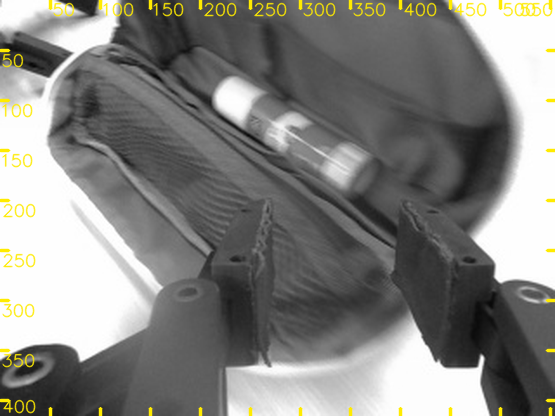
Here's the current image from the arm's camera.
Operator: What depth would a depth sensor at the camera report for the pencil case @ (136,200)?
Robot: 196 millimeters
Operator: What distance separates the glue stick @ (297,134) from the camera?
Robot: 188 millimeters
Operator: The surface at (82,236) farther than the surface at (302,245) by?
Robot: 97 millimeters
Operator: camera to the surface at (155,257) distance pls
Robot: 184 millimeters
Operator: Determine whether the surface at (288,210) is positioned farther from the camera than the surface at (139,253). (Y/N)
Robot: N
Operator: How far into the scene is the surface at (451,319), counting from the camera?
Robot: 72 millimeters
